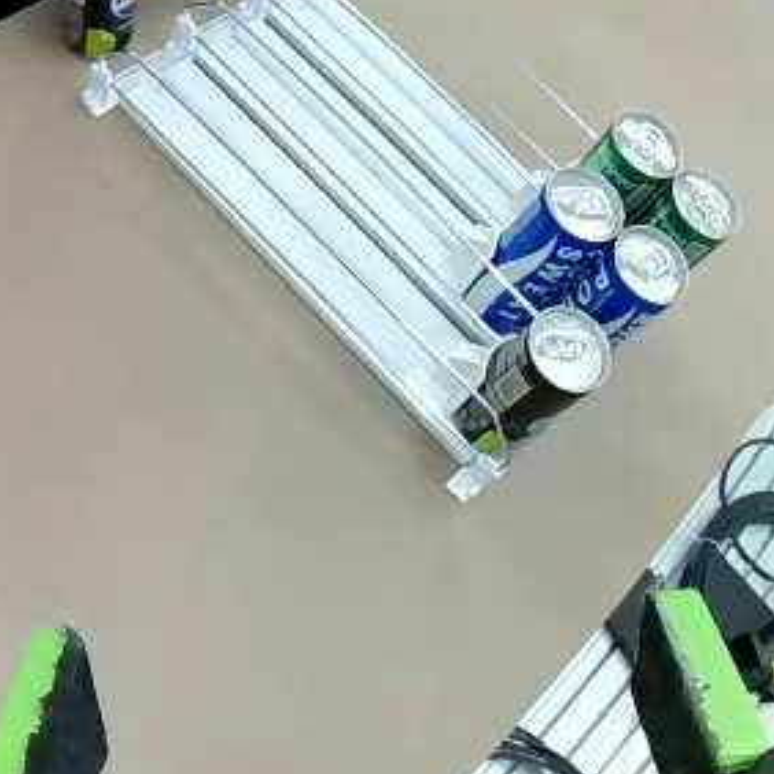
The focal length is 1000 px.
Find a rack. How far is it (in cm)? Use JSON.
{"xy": [369, 185], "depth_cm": 69.6}
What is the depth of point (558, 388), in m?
0.526
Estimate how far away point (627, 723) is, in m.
0.734
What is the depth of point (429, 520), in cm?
61.1
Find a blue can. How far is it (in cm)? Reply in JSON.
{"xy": [572, 223], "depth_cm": 55.1}
